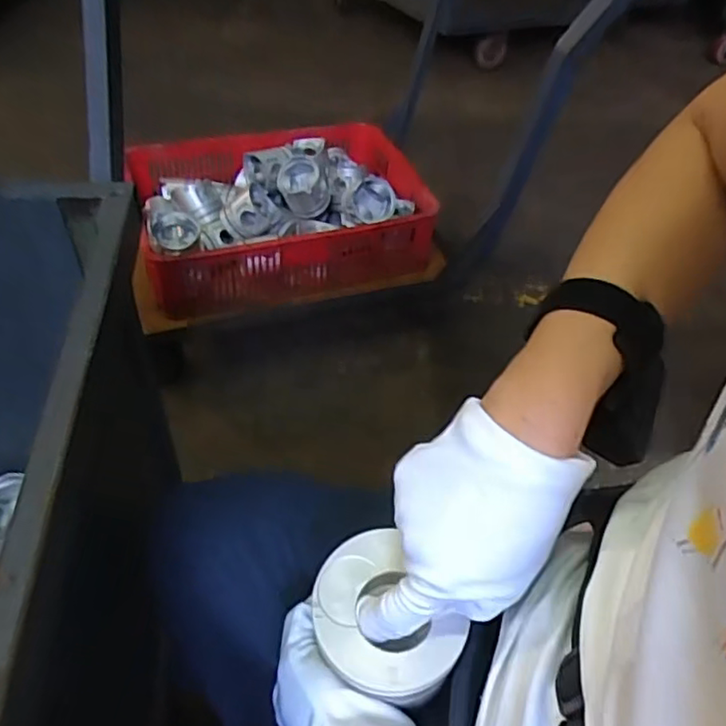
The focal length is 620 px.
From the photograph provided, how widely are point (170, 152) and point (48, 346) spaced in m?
0.897

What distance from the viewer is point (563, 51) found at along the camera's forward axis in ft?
3.465

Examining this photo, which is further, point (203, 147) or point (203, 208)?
point (203, 147)

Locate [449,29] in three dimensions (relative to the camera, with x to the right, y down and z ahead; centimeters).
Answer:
(32.6, -125.6, 233.2)

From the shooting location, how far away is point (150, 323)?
1172mm

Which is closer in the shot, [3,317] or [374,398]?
[3,317]

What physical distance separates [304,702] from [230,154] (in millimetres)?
1331

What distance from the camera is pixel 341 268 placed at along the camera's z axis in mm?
1288

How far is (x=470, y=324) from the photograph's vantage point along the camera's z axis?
1.400 m

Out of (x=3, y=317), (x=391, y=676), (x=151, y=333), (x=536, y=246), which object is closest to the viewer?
(x=391, y=676)

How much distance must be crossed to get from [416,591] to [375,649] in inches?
2.23

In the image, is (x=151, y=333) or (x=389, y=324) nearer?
(x=151, y=333)

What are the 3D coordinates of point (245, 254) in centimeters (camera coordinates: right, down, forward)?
(-22.5, -20.8, 118.6)

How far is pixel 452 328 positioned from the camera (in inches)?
54.90

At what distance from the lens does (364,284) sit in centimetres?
131.9

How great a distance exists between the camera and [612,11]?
1.003 m

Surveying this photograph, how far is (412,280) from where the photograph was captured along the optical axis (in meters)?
1.329

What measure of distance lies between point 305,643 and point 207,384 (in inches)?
35.52

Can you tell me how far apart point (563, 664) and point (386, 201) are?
42.90 inches

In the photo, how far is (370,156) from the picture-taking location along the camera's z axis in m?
1.469

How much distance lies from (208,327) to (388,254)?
395 millimetres

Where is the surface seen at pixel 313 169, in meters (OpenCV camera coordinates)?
(-0.104, -0.404, 1.294)

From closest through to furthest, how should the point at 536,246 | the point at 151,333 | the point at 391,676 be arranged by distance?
the point at 391,676, the point at 151,333, the point at 536,246
